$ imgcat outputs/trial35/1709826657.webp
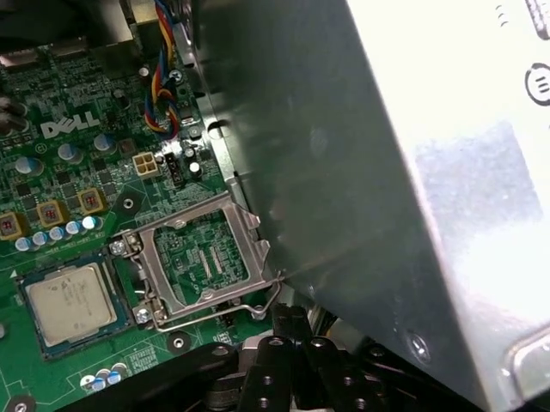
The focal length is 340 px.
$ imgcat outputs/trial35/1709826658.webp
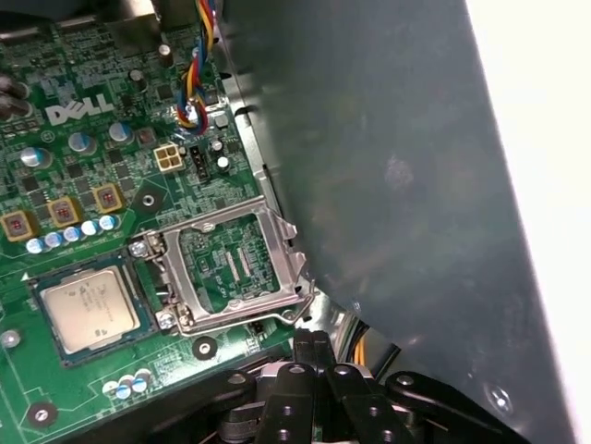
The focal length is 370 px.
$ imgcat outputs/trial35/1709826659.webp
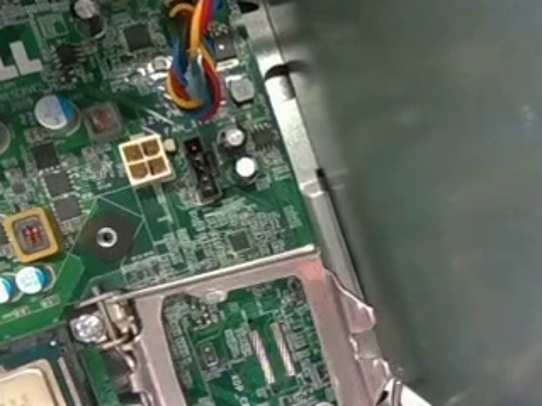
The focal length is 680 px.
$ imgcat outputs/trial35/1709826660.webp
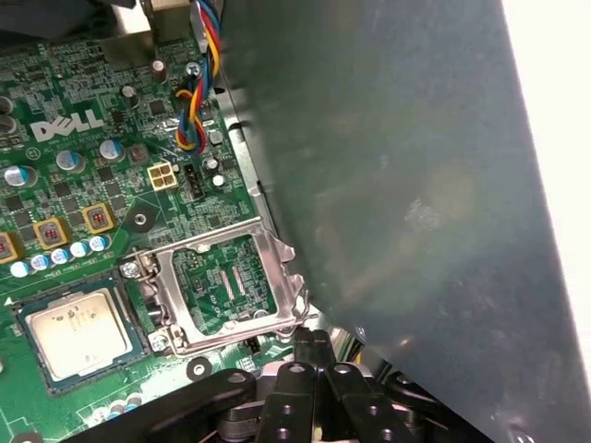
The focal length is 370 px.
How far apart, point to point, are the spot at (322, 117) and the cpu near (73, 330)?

0.134 metres

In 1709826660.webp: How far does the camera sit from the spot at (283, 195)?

0.151 metres

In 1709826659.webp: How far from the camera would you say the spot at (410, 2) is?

0.095 metres

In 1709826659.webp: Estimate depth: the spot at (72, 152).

0.173 metres

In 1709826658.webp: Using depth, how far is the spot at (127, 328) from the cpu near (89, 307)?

0.019 metres

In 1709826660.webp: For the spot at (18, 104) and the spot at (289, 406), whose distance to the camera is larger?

the spot at (18, 104)

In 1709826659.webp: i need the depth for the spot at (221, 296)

0.175 metres

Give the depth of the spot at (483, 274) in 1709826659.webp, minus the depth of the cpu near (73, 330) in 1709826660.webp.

-0.051 metres

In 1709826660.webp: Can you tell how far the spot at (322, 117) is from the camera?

0.092 metres

